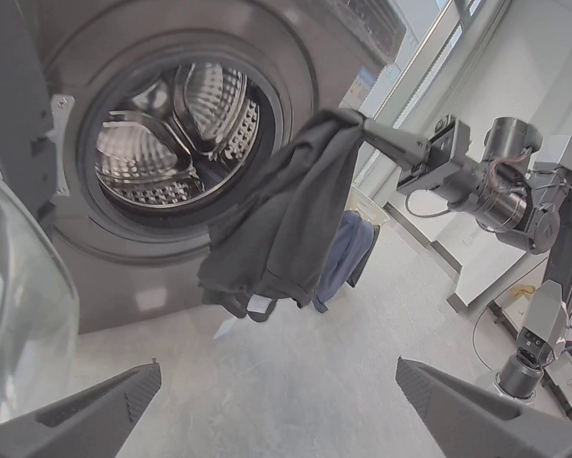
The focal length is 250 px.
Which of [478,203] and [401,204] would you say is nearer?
[478,203]

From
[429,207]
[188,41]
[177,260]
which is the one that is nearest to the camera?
[188,41]

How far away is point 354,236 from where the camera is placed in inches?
32.05

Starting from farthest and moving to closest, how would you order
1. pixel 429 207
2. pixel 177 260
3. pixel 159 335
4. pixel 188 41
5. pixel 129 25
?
pixel 429 207, pixel 159 335, pixel 177 260, pixel 188 41, pixel 129 25

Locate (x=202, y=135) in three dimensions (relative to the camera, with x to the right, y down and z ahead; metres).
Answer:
(-0.233, -0.267, 0.662)

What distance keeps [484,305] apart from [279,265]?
2.04m

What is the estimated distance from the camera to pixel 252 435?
484mm

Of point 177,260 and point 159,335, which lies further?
point 159,335

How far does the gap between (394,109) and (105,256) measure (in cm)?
223.8

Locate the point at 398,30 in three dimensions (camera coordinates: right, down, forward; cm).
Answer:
(21.6, -37.3, 37.7)

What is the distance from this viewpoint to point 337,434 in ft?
1.89

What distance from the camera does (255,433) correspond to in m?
0.49

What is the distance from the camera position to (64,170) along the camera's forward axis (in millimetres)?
238

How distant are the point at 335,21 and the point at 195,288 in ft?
2.03

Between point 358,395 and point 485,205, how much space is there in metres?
0.75

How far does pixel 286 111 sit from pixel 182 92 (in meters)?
0.30

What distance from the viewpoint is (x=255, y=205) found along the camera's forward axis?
0.27 metres

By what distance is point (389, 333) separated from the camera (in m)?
1.06

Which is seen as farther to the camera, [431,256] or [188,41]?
[431,256]

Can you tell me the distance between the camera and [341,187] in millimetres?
255

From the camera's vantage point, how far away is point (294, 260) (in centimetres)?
27.2

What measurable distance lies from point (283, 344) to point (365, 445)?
16.10 inches

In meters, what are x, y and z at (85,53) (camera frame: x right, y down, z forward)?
(-0.199, -0.181, 0.176)
